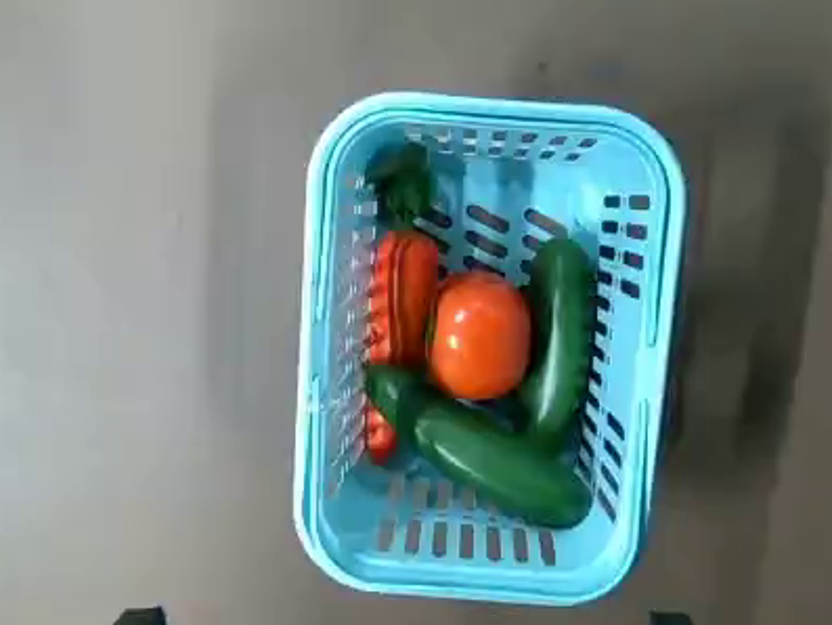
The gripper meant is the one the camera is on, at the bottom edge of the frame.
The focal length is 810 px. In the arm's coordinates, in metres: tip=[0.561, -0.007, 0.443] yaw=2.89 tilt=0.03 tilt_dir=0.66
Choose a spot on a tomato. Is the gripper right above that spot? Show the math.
Tomato: pixel (480, 336)
Spot straight below the gripper: (457, 340)
Error right in the picture ≈ 0.014 m
Error up in the picture ≈ 0.002 m
Picture right, in the arm's axes = (cos(yaw), sin(yaw)) = (cos(2.89), sin(2.89)) = (-0.969, 0.249)
Picture up, in the arm's axes = (-sin(yaw), cos(yaw)) = (-0.249, -0.969)
Move = error right × picture right + error up × picture up = 0.014 × (-0.969, 0.249) + 0.002 × (-0.249, -0.969) = (-0.014, 0.002) m
New position = tip + move = (0.561, -0.007) + (-0.014, 0.002) = (0.547, -0.005) m
Distance to move = √((-0.014)² + 0.002²) = 0.014 m
Lined up (within 0.02 m)? 0.014 < 0.02, so yes
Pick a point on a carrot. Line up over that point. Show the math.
Carrot: pixel (397, 309)
Spot straight below the gripper: (457, 340)
Error right in the picture ≈ -0.042 m
Error up in the picture ≈ 0.016 m
Picture right, in the arm's axes = (cos(yaw), sin(yaw)) = (cos(2.89), sin(2.89)) = (-0.969, 0.249)
Picture up, in the arm's axes = (-sin(yaw), cos(yaw)) = (-0.249, -0.969)
Move = error right × picture right + error up × picture up = -0.042 × (-0.969, 0.249) + 0.016 × (-0.249, -0.969) = (0.037, -0.026) m
New position = tip + move = (0.561, -0.007) + (0.037, -0.026) = (0.598, -0.033) m
Distance to move = √(0.037² + (-0.026)²) = 0.045 m
Lined up before the move (within 0.02 m)? 0.045 ≥ 0.02, so no
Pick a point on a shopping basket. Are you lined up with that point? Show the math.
Shopping basket: pixel (334, 556)
Spot straight below the gripper: (457, 340)
Error right in the picture ≈ -0.071 m
Error up in the picture ≈ -0.115 m
Picture right, in the arm's axes = (cos(yaw), sin(yaw)) = (cos(2.89), sin(2.89)) = (-0.969, 0.249)
Picture up, in the arm's axes = (-sin(yaw), cos(yaw)) = (-0.249, -0.969)
Move = error right × picture right + error up × picture up = -0.071 × (-0.969, 0.249) + (-0.115) × (-0.249, -0.969) = (0.097, 0.094) m
New position = tip + move = (0.561, -0.007) + (0.097, 0.094) = (0.658, 0.087) m
Distance to move = √(0.097² + 0.094²) = 0.135 m
Lined up (within 0.02 m)? 0.135 ≥ 0.02, so no
